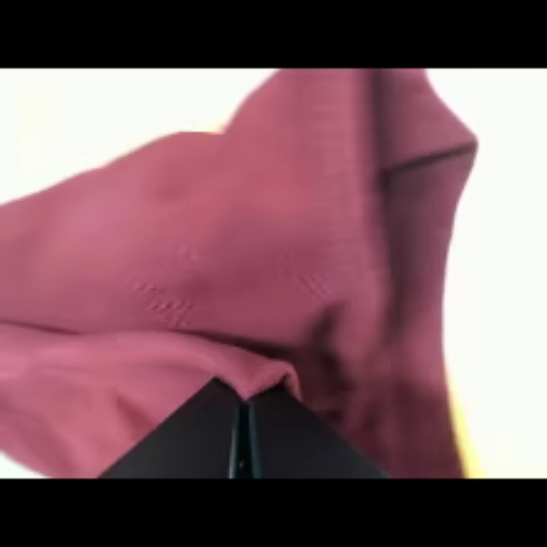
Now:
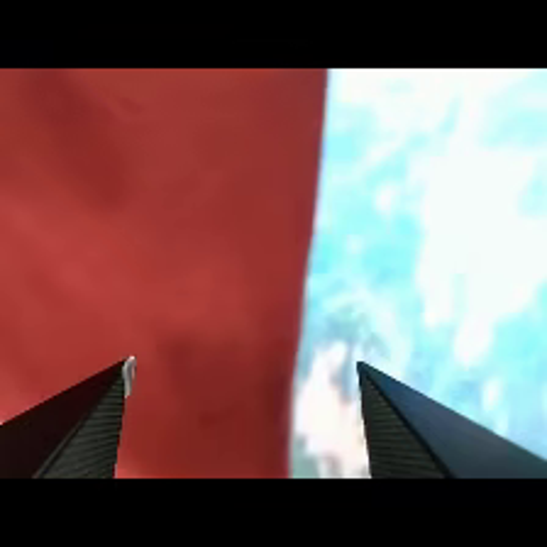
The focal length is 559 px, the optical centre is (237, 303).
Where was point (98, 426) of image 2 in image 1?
on the gripper
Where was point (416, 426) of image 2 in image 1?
on the gripper
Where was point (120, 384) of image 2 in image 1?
on the gripper
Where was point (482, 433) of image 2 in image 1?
on the gripper
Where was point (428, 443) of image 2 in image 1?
on the gripper
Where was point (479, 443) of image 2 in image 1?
on the gripper
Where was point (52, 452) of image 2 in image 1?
on the gripper
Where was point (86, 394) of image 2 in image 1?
on the gripper
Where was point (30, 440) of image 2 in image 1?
on the gripper
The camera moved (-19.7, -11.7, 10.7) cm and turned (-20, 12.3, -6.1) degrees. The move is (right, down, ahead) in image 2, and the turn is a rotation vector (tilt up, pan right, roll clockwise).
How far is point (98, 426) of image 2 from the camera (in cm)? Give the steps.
Same point in image 1: it moves with the camera, so can't triangulate
Estimated depth ≈ 16.6 cm
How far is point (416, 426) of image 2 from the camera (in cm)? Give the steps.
Same point in image 1: it moves with the camera, so can't triangulate
Estimated depth ≈ 14.8 cm
